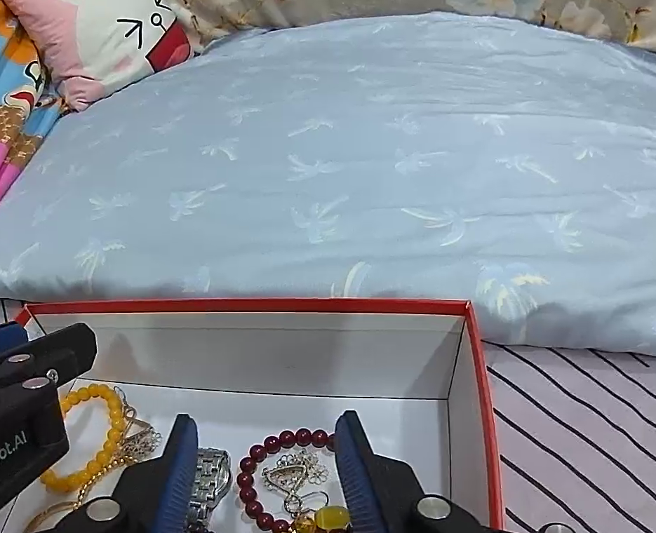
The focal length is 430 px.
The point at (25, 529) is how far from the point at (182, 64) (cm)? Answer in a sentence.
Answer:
The distance separating the point at (182, 64) and the point at (25, 529) is roughly 84.9 cm.
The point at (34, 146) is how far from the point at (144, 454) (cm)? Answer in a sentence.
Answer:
The distance separating the point at (144, 454) and the point at (34, 146) is roughly 53.5 cm.
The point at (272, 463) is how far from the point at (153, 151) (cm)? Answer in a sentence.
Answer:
The distance separating the point at (153, 151) and the point at (272, 463) is roughly 34.7 cm.
